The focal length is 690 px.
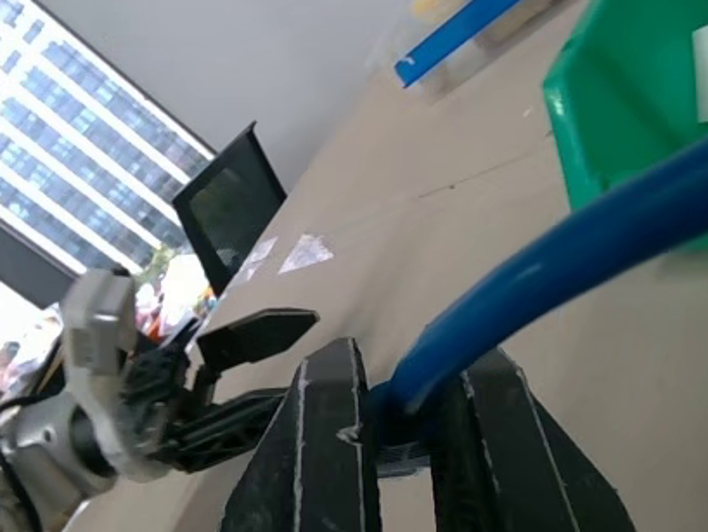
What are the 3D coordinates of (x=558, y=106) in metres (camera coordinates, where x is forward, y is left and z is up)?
(0.224, -0.066, 0.051)

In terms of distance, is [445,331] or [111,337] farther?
[111,337]

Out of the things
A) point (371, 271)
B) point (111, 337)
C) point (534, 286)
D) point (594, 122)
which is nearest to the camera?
point (534, 286)

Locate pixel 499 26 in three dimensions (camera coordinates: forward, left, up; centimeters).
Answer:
(52.7, -11.0, 18.1)

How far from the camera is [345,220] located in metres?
0.537

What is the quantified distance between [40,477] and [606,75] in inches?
12.86

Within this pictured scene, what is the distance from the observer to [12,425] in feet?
1.194

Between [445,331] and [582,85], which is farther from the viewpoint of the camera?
[582,85]

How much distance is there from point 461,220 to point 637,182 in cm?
33.0

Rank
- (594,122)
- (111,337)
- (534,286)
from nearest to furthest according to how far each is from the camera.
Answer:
(534,286) < (594,122) < (111,337)

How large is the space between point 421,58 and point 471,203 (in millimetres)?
219

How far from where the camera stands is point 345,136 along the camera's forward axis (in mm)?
733

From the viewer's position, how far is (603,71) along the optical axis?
0.231m

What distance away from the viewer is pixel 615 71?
0.765ft

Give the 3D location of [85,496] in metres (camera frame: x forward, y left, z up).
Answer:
(0.365, 0.147, -0.126)

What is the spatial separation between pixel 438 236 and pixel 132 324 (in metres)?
0.175

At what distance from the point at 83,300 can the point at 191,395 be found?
0.074 metres

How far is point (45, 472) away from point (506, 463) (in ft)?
1.138

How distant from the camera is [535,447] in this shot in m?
0.069

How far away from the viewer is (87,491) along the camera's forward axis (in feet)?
1.183

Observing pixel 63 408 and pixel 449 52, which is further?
pixel 449 52

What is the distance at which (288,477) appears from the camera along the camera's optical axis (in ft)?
0.213

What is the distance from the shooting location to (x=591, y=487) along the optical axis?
2.60 inches
